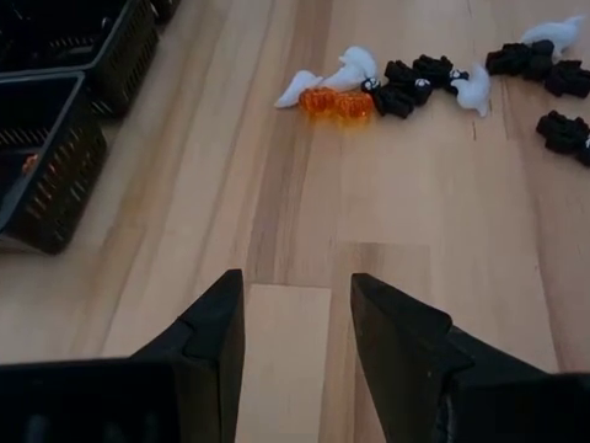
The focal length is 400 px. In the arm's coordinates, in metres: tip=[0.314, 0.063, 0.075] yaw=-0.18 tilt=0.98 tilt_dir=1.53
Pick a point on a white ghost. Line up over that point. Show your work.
White ghost: pixel (471, 87)
Where the gripper would land: (343, 368)
Offset right in the picture ≈ 0.086 m
Offset up in the picture ≈ 0.142 m
Picture right, in the arm's axes = (cos(yaw), sin(yaw)) = (cos(-0.18), sin(-0.18)) = (0.984, -0.179)
Picture up, in the arm's axes = (-sin(yaw), cos(yaw)) = (0.179, 0.984)
Move = offset right * picture right + offset up * picture up = 0.086 * (0.984, -0.179) + 0.142 * (0.179, 0.984) = (0.110, 0.124) m
Goal = tip + move = (0.314, 0.063) + (0.110, 0.124) = (0.424, 0.187) m
Distance to move = sqrt(0.110^2 + 0.124^2) = 0.166 m
Already lined up (within 0.02 m)? 0.166 >= 0.02, so no
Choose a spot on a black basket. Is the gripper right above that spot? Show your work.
Black basket: pixel (21, 37)
Where the gripper would land: (343, 368)
Offset right in the picture ≈ -0.245 m
Offset up in the picture ≈ 0.281 m
Picture right, in the arm's axes = (cos(yaw), sin(yaw)) = (cos(-0.18), sin(-0.18)) = (0.984, -0.179)
Picture up, in the arm's axes = (-sin(yaw), cos(yaw)) = (0.179, 0.984)
Move = offset right * picture right + offset up * picture up = -0.245 * (0.984, -0.179) + 0.281 * (0.179, 0.984) = (-0.191, 0.320) m
Goal = tip + move = (0.314, 0.063) + (-0.191, 0.320) = (0.123, 0.383) m
Distance to move = sqrt((-0.191)^2 + 0.320^2) = 0.373 m
Lined up (within 0.02 m)? 0.373 >= 0.02, so no
